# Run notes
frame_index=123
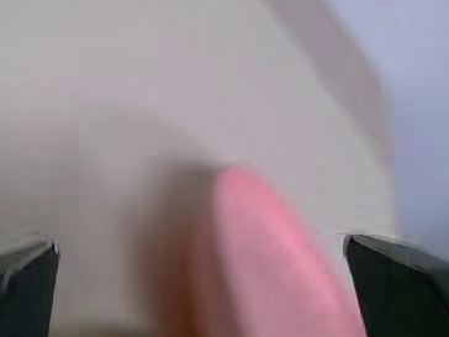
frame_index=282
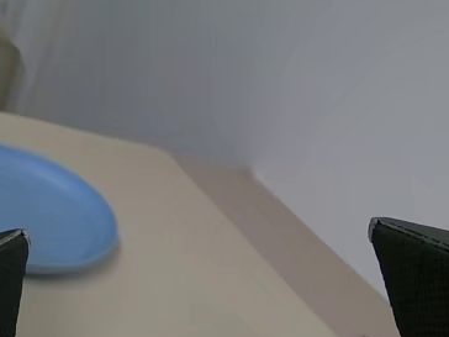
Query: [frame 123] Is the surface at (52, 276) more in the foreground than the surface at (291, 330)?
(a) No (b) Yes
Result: b
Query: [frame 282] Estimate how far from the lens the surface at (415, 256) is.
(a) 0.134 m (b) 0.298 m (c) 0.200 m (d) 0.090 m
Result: d
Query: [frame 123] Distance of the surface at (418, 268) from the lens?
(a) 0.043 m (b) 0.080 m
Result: b
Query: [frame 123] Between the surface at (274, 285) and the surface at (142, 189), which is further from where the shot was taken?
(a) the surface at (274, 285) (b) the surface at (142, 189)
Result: a
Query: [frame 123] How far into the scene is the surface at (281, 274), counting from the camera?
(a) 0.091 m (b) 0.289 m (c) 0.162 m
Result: b
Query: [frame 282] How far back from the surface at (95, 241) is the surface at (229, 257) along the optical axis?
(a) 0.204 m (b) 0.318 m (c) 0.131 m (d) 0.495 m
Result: c
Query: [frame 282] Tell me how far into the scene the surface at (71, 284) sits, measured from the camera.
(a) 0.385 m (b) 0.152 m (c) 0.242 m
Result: a
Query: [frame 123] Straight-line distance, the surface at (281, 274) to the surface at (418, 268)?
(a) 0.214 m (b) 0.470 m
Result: a
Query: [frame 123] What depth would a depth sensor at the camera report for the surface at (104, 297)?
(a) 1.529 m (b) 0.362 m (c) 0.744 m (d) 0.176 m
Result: d
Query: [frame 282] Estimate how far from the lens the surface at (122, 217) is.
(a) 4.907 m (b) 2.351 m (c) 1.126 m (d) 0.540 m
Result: d
